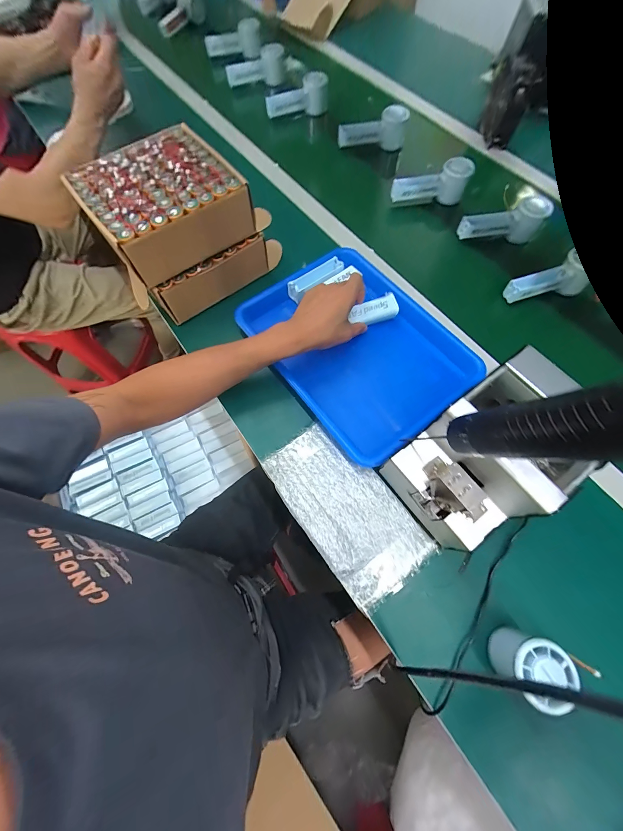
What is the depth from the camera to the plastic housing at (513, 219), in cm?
54.8
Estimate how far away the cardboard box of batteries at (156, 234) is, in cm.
44.3
